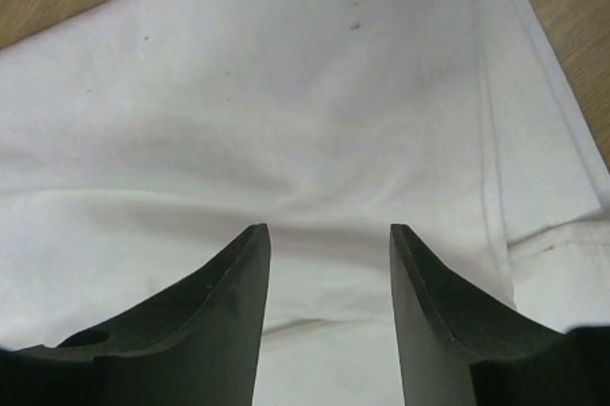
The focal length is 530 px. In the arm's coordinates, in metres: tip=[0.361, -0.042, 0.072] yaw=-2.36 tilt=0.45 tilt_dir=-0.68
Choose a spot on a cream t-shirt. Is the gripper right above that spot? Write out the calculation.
Cream t-shirt: at (319, 84)
Going straight down, the gripper lands at: (339, 160)
Gap right in the picture ~ -0.006 m
Gap up in the picture ~ 0.029 m
Picture right, in the arm's axes = (cos(yaw), sin(yaw)) = (cos(-2.36), sin(-2.36)) = (-0.710, -0.704)
Picture up, in the arm's axes = (-sin(yaw), cos(yaw)) = (0.704, -0.710)
Move = gap right * picture right + gap up * picture up = -0.006 * (-0.710, -0.704) + 0.029 * (0.704, -0.710) = (0.025, -0.016) m
New position = tip + move = (0.361, -0.042) + (0.025, -0.016) = (0.386, -0.058) m
Distance to move = sqrt(0.025**2 + (-0.016)**2) = 0.030 m
Lined up (within 0.02 m)? 0.030 >= 0.02, so no
